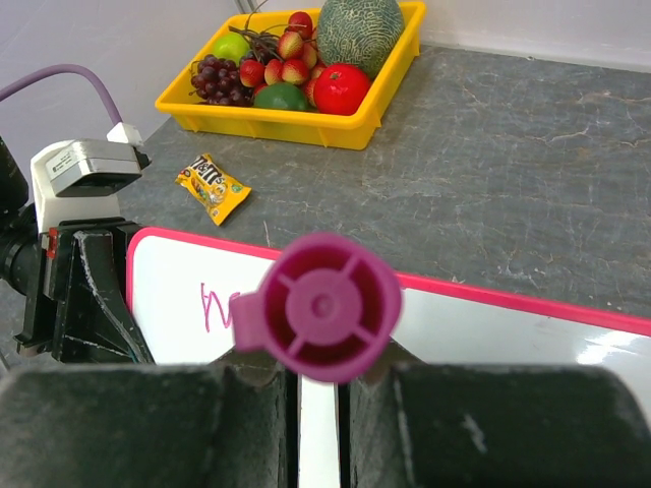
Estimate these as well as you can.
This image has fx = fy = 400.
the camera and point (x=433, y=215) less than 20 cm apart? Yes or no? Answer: No
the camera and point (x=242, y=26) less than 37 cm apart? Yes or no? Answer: No
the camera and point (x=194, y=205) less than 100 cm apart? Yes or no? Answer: Yes
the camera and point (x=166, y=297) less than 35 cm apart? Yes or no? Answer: Yes
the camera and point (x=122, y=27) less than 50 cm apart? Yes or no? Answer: No
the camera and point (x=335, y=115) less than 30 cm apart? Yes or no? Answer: No
